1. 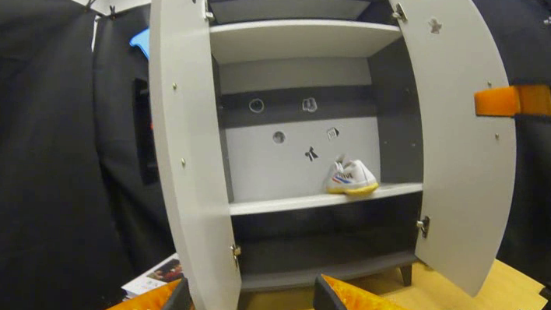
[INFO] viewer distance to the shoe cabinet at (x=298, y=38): 21.8 in
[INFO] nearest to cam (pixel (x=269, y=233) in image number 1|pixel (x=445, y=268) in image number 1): pixel (x=445, y=268) in image number 1
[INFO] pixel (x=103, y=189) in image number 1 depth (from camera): 30.8 in
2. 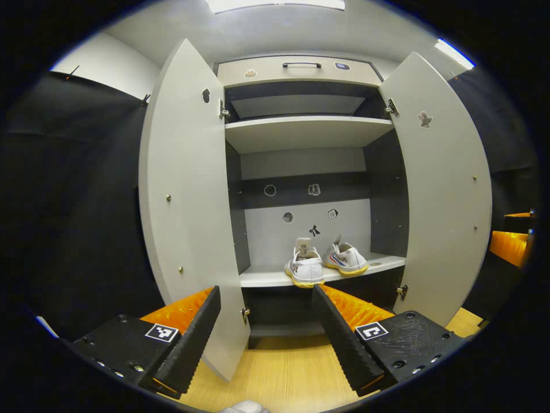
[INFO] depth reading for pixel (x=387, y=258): 17.9 in
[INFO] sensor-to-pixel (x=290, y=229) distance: 25.3 in
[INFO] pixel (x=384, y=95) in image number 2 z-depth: 14.9 in
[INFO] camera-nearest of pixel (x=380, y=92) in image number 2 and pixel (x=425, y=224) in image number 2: pixel (x=425, y=224) in image number 2
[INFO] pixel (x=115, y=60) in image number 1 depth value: 32.3 in
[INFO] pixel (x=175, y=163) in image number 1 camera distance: 9.3 in
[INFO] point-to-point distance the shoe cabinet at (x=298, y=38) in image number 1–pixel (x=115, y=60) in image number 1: 30.8 in
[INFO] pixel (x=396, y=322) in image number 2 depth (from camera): 2.4 in
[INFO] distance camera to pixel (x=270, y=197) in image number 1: 29.0 in
